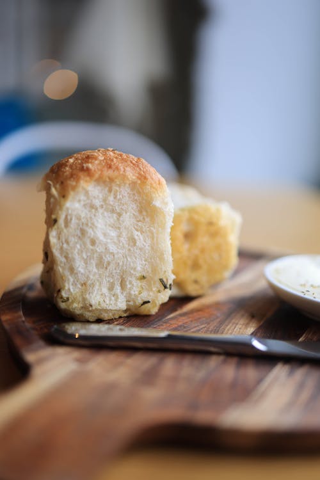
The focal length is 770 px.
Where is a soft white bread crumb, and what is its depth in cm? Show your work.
Position in the image: (106, 236)
Edges: (101, 149), (111, 318)
Apparent span = √((111 - 101)² + (318 - 149)²) = 169 px
Actual span ≈ 7.8 cm
Distance = focal length × actual span / apparent span = 770 × 7.8 / 169 = 35.5 cm
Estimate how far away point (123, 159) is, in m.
0.360
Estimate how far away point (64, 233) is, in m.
0.347
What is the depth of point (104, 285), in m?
0.357
